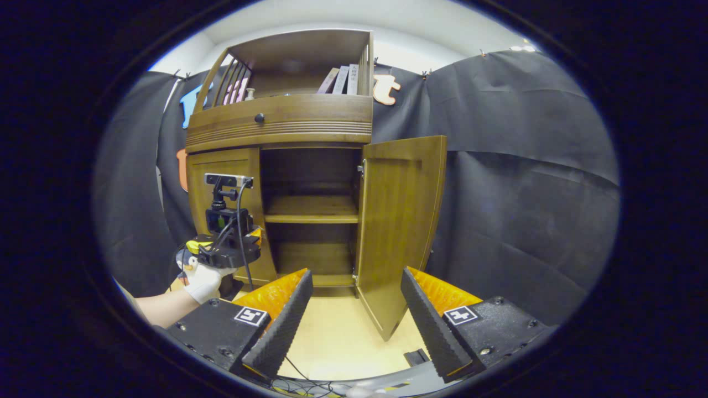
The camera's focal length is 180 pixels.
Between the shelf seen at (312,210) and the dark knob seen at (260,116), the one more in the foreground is the dark knob.
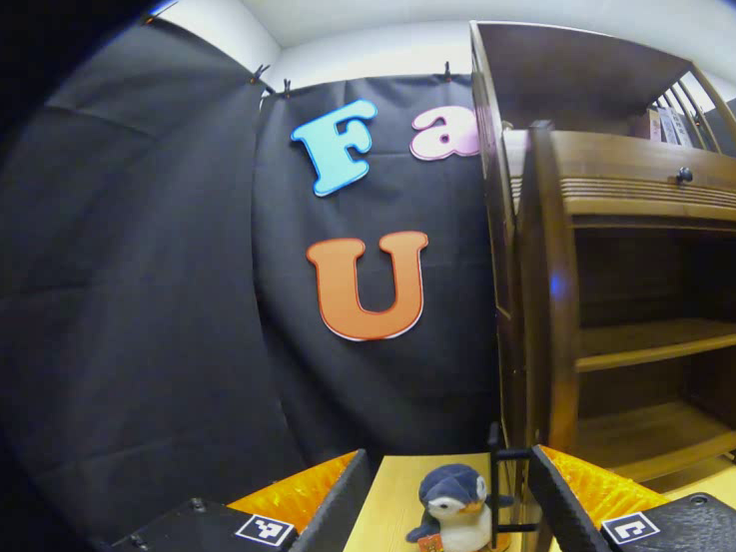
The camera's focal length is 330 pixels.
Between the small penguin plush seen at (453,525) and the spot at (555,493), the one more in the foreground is the spot at (555,493).
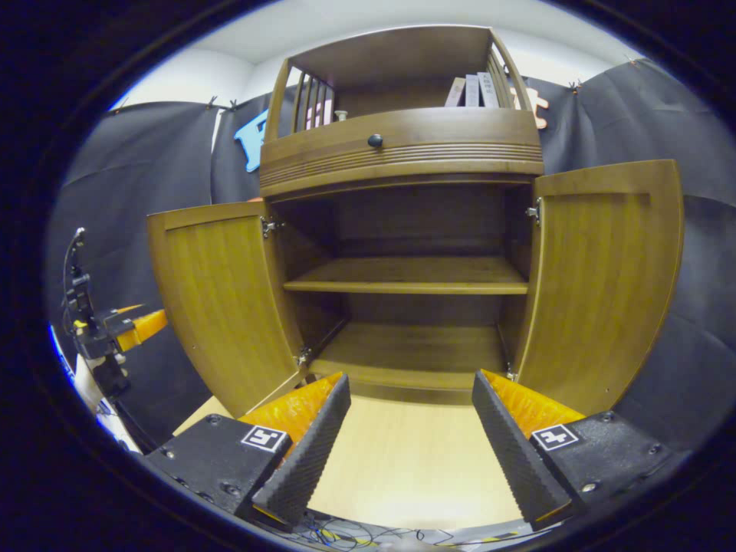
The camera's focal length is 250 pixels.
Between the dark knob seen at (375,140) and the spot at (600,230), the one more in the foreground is the spot at (600,230).
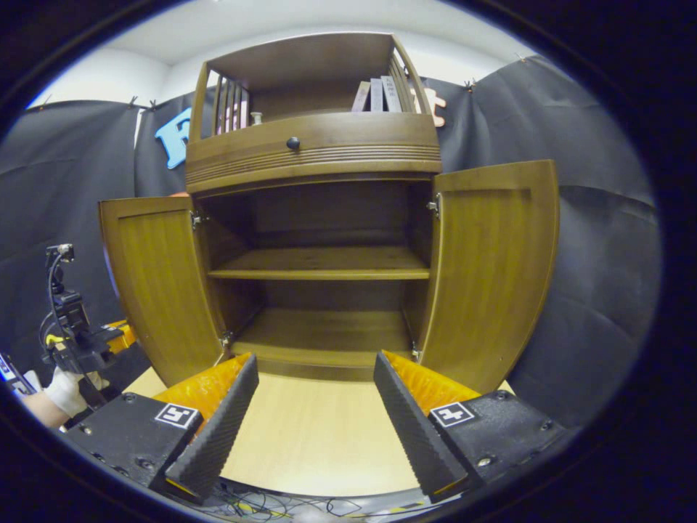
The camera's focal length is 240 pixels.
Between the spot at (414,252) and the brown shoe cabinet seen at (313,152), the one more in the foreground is the brown shoe cabinet seen at (313,152).
